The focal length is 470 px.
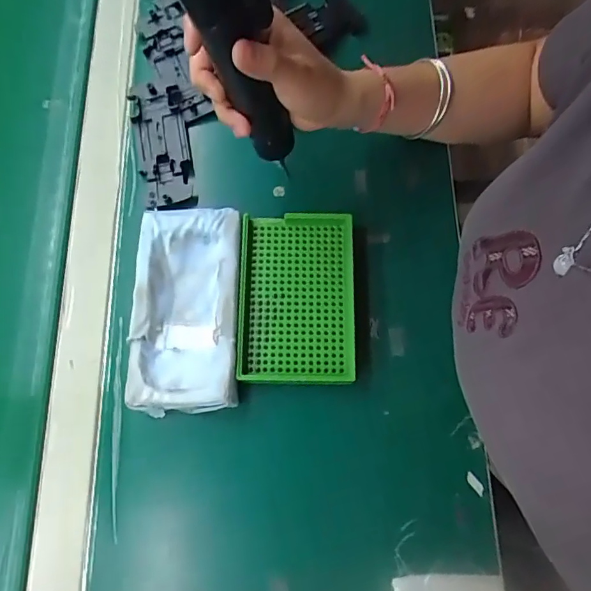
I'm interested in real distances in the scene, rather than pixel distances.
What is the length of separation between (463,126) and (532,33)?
0.473 metres

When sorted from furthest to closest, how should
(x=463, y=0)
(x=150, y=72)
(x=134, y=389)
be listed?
(x=463, y=0) > (x=150, y=72) > (x=134, y=389)

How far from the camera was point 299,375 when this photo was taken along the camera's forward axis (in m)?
0.367

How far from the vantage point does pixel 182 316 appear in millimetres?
383

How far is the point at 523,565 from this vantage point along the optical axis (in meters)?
0.342

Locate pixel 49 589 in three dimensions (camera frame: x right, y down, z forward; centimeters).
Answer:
(-17.9, 21.4, 34.4)

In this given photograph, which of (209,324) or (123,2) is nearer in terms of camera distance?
(209,324)

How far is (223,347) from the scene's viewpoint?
36.1 centimetres

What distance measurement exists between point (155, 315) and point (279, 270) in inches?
4.15

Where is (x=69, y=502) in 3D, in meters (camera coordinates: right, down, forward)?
(-0.174, 0.159, 0.363)

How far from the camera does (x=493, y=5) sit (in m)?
0.764

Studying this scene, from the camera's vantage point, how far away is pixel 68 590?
0.345 m

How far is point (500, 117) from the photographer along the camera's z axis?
414 millimetres

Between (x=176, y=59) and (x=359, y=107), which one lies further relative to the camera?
(x=176, y=59)

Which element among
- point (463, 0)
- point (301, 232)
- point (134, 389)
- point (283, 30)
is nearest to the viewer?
point (283, 30)

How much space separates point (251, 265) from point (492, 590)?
0.977 feet

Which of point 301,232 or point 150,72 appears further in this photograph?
point 150,72

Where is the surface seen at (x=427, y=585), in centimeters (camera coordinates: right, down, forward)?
(9.4, 20.8, 33.8)

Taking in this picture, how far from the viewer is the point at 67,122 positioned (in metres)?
0.455

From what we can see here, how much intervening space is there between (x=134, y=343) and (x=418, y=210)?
26.0 centimetres

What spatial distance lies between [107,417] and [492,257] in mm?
311

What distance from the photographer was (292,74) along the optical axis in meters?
0.292

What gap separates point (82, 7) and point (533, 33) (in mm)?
650
